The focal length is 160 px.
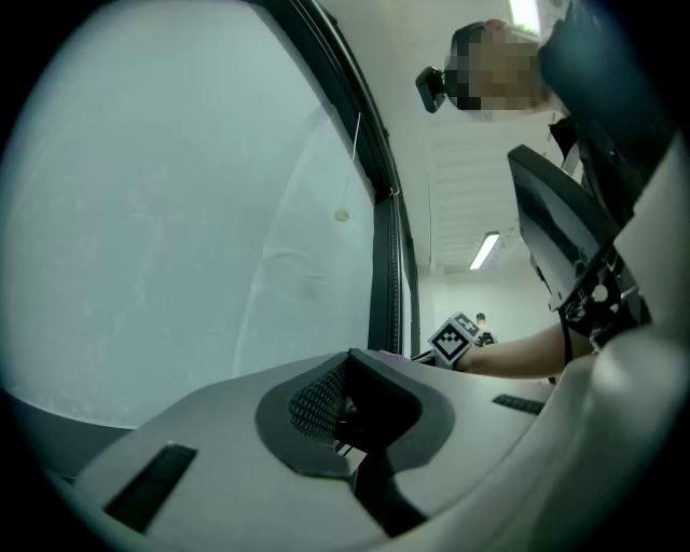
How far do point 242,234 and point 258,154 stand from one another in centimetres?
11.2

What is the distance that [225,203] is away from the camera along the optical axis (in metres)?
0.13

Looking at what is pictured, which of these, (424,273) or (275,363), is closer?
(275,363)

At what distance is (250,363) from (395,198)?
2.484 feet

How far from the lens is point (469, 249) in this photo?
9.304ft

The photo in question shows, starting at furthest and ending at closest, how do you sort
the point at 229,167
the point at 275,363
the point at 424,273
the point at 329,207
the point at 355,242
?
the point at 424,273 → the point at 355,242 → the point at 329,207 → the point at 275,363 → the point at 229,167

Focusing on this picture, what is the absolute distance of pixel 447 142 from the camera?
1.32 metres

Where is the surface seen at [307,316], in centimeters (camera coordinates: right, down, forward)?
(-5.7, 6.0, 23.4)

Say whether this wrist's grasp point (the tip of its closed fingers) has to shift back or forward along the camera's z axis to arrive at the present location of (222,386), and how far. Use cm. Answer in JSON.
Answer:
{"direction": "back", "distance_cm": 5.4}

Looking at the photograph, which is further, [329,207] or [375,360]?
[329,207]

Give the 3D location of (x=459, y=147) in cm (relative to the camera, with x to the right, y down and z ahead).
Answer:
(128.4, -146.3, 133.3)

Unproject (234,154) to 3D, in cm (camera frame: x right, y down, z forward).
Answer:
(-12.4, -13.4, 13.3)

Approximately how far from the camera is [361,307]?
43.6 centimetres

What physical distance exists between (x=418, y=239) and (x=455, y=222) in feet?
2.28

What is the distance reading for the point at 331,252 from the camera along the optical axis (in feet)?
1.03

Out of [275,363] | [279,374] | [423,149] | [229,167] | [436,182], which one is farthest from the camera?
[436,182]

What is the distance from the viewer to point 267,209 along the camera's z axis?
18.0 cm

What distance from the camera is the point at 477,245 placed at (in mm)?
2703

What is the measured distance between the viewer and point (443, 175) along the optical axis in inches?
66.14

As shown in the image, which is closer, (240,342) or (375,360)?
(375,360)

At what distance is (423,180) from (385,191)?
159.5cm

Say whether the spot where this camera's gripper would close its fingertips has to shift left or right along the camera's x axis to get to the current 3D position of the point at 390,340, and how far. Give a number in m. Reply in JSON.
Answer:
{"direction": "right", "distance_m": 0.124}

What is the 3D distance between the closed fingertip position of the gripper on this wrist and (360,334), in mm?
322

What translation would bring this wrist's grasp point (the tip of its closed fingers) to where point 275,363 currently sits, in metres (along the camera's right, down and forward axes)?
(-0.091, 0.050, 0.058)

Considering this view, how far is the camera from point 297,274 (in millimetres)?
221

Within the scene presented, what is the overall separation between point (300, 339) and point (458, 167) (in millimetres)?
2428

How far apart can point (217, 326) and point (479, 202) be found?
2.98 metres
